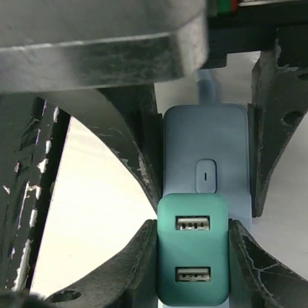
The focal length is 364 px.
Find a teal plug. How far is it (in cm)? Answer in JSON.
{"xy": [193, 295], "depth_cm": 12.5}
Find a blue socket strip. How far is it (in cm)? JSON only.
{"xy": [203, 142], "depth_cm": 18.4}
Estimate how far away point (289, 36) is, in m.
0.10
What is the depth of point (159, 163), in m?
0.18
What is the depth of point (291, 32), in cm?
9.7
